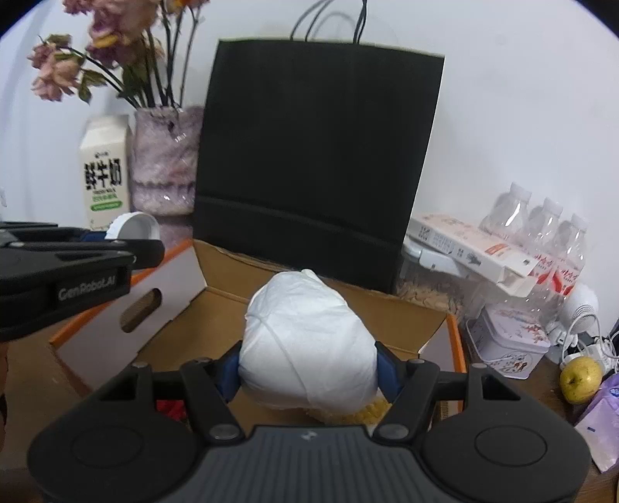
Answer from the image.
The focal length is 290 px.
* **farther item, the spot at pixel (252, 235) vs the spot at pixel (149, 401):** spot at pixel (252, 235)
* **direct distance the spot at pixel (252, 235)–the spot at pixel (149, 401) (inches):** 10.9
* **lens-to-spot at pixel (495, 238) distance (inches):** 11.9
* **the spot at pixel (347, 371) z distance from camera (inches):** 4.6
* **the spot at pixel (347, 371) to the spot at pixel (296, 129) dist (inches):** 9.4
* **estimated depth of the spot at pixel (296, 129) (inches):** 10.2
* **shallower of the spot at pixel (244, 48) and the spot at pixel (447, 310):** spot at pixel (244, 48)
